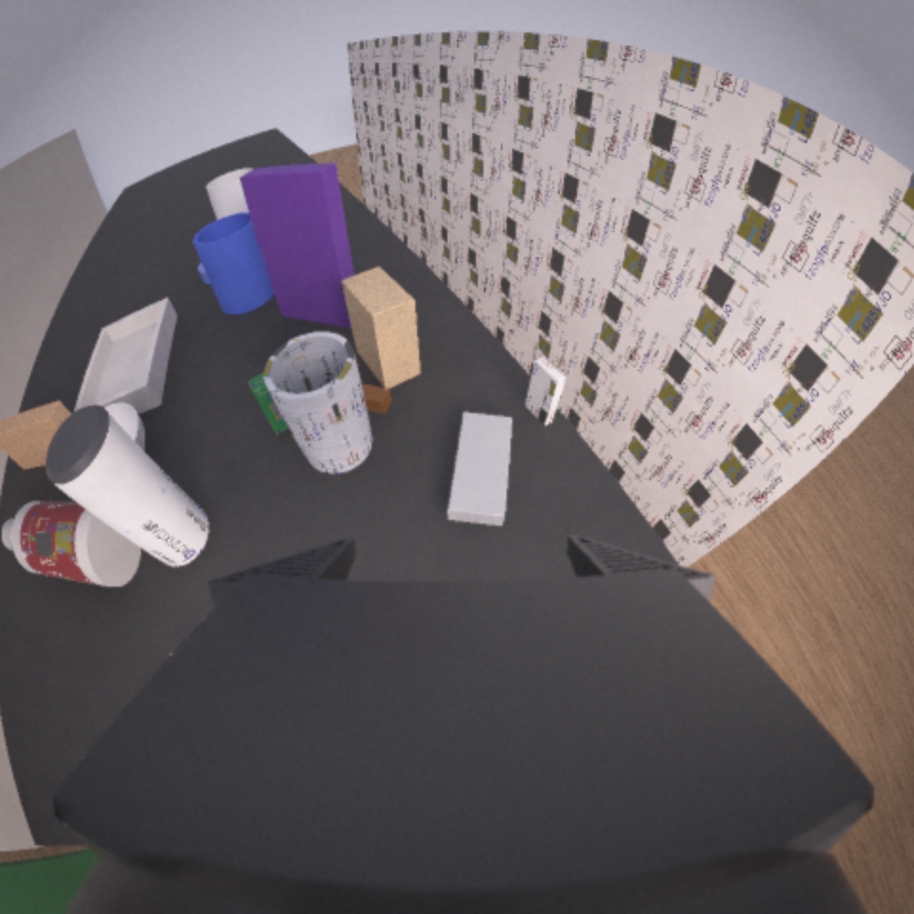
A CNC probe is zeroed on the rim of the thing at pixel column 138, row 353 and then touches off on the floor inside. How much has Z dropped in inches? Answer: 0.9
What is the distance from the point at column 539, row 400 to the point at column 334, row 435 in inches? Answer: 6.2
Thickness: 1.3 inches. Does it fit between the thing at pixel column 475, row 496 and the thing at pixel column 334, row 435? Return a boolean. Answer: True
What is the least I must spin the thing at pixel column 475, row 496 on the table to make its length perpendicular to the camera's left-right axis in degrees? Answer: 7
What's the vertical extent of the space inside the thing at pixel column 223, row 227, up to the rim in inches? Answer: 3.7
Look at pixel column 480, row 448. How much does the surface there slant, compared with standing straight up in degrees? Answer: 90
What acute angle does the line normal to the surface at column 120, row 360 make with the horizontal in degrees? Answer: 90
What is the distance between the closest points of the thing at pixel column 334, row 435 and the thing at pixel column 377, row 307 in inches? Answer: 1.4
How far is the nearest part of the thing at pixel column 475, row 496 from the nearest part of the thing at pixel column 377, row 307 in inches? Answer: 2.6
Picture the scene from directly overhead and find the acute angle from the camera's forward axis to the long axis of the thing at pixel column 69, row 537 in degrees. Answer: 85
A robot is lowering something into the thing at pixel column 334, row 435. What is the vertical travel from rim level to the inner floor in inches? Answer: 3.3
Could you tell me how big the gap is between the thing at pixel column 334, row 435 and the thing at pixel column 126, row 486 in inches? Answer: 3.6
